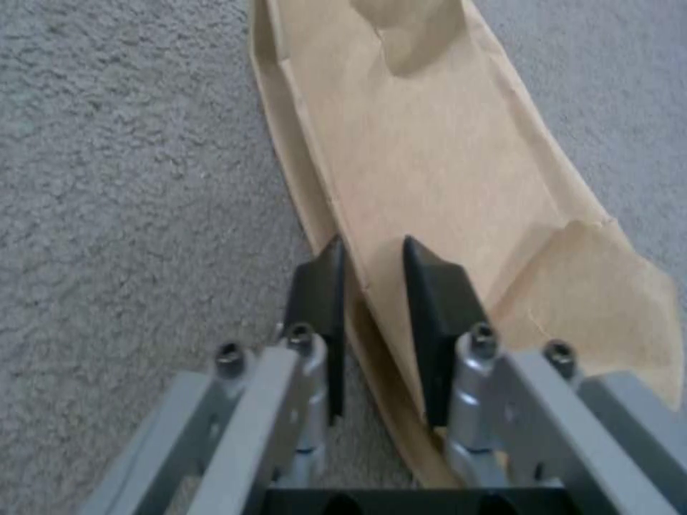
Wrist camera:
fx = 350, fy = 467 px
the tan paper bag located at (444, 144) range from camera: 17.0cm.
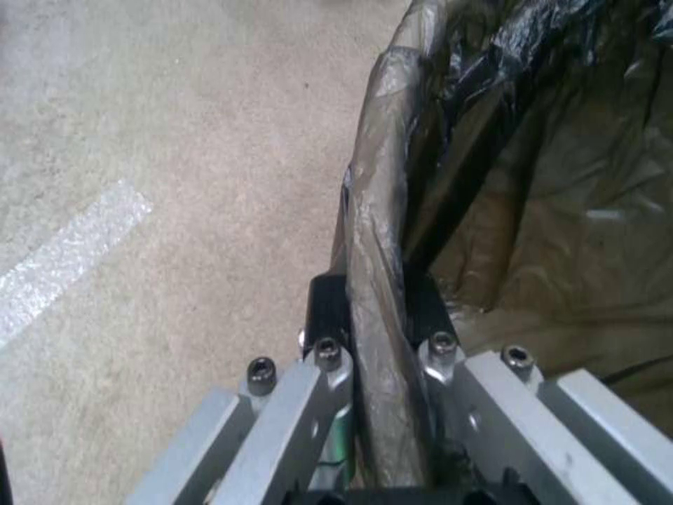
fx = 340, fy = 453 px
the point at (293, 85) range from camera: 37.2cm.
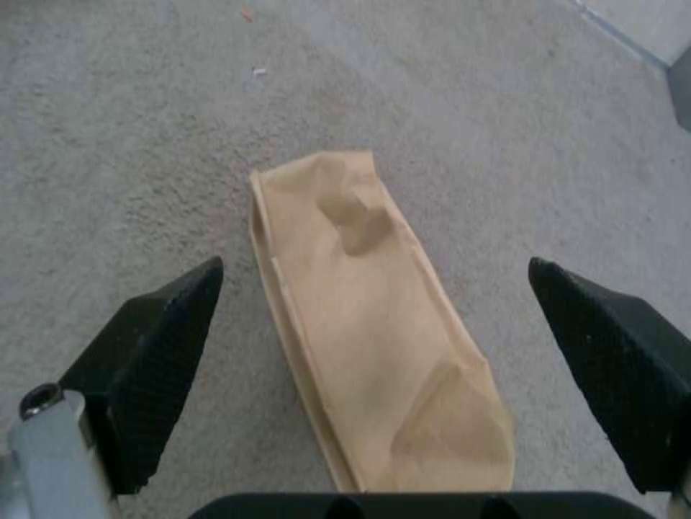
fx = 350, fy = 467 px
the point at (145, 81) range from camera: 23.2cm.
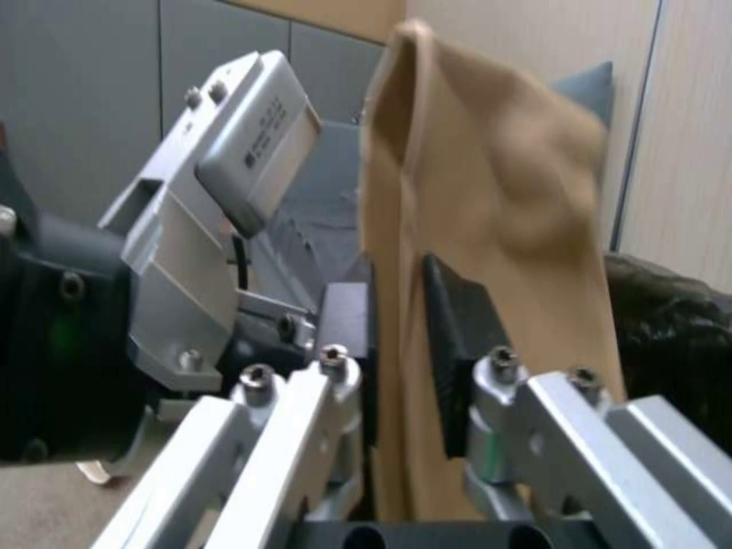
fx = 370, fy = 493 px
the point at (661, 187) range from camera: 88.7cm.
